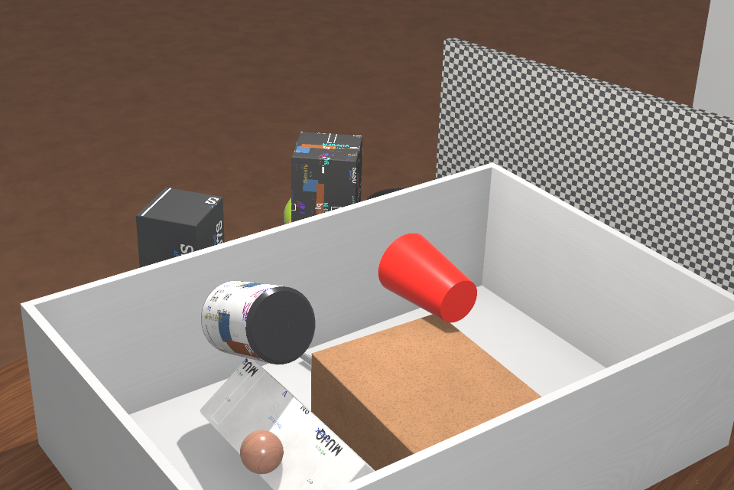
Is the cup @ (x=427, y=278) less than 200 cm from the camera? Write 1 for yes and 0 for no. 1
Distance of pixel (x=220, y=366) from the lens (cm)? 132 cm
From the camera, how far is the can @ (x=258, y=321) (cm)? 111 cm
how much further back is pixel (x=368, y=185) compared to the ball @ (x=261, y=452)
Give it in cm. 226 cm
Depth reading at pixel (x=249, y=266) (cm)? 129 cm
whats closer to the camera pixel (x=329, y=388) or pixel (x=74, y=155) pixel (x=329, y=388)
